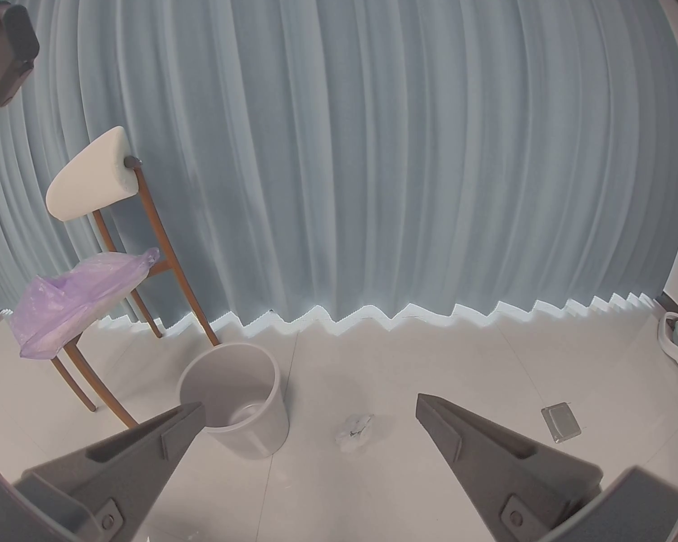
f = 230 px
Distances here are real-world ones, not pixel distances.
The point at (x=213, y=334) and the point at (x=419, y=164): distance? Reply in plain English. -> The distance separating the point at (x=213, y=334) and the point at (x=419, y=164) is roughly 89.0cm.
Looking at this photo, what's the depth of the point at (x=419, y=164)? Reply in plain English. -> The distance between the lens and the point at (x=419, y=164) is 64.0cm.
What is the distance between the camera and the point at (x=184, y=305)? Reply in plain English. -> Along the camera's viewing axis, the point at (x=184, y=305) is 82.8cm out.
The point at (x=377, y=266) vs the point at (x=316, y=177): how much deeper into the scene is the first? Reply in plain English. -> Relative to the point at (x=316, y=177), the point at (x=377, y=266) is further back by 14.9cm.
